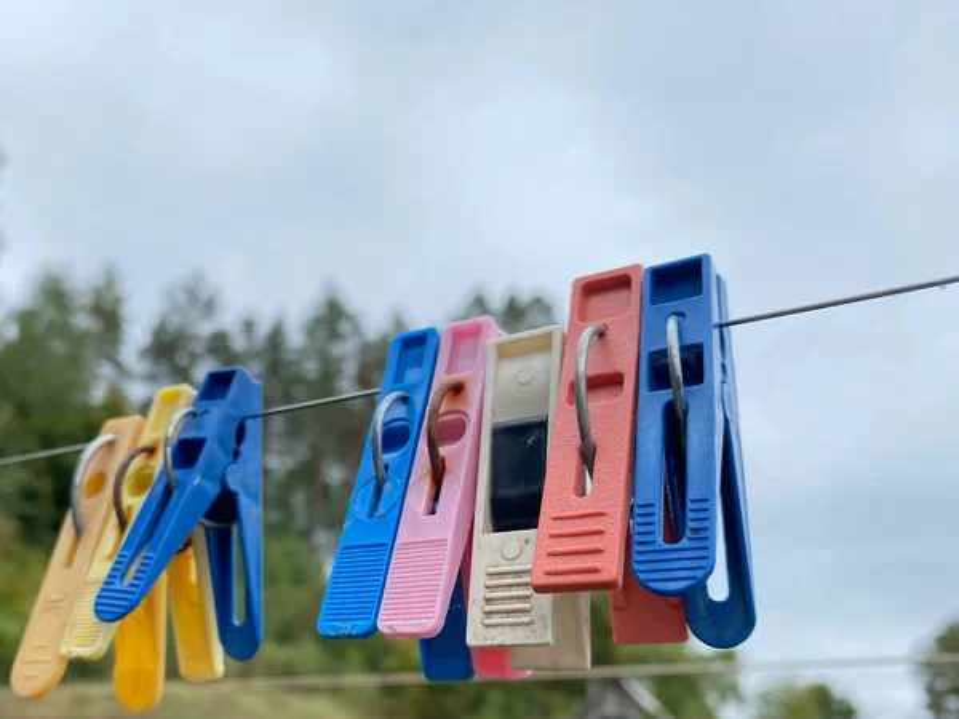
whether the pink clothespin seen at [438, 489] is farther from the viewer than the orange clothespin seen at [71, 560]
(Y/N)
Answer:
N.
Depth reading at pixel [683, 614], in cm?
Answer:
26.7 centimetres.
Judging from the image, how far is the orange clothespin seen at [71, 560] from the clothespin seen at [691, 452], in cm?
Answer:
17.3 centimetres.
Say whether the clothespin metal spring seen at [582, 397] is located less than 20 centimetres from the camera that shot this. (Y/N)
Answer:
N.
